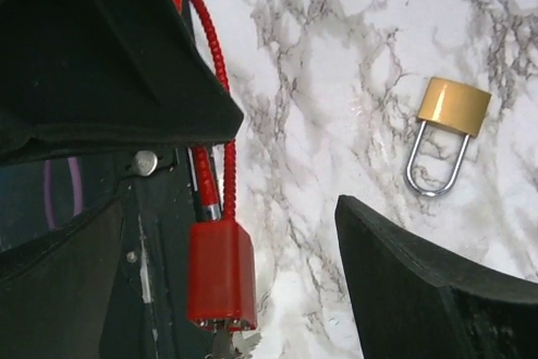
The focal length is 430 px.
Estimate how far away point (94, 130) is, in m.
0.100
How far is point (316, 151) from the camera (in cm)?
43.9
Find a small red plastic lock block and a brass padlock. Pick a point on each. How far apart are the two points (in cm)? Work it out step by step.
Small red plastic lock block: pixel (222, 259), depth ≈ 13.1 cm
Brass padlock: pixel (454, 106), depth ≈ 40.4 cm
Gap across the image ≈ 21.8 cm
Depth gap = 40.4 - 13.1 = 27.3 cm
Distance = √(gap across the image² + depth gap²) = √(21.8² + 27.3²) = 34.9 cm
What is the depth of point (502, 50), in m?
0.424
